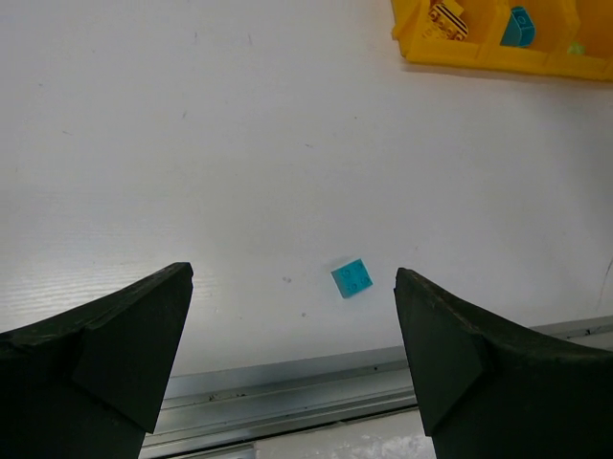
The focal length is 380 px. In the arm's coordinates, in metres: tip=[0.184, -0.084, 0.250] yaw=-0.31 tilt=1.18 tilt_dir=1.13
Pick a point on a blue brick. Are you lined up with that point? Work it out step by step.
Blue brick: at (351, 277)
Where the gripper would land if lowered vertically: (229, 312)
Offset right in the image: about 0.124 m
Offset up in the image: about 0.038 m
Image right, in the arm's axes = (cos(yaw), sin(yaw)) = (cos(-0.31), sin(-0.31)) = (0.952, -0.305)
Image up, in the arm's axes = (-sin(yaw), cos(yaw)) = (0.305, 0.952)
Move = offset right * image right + offset up * image up = 0.124 * (0.952, -0.305) + 0.038 * (0.305, 0.952) = (0.130, -0.002) m
Target = tip + move = (0.184, -0.084) + (0.130, -0.002) = (0.314, -0.086) m
Distance to move = sqrt(0.130^2 + (-0.002)^2) = 0.130 m
Lined up (within 0.02 m)? 0.130 >= 0.02, so no
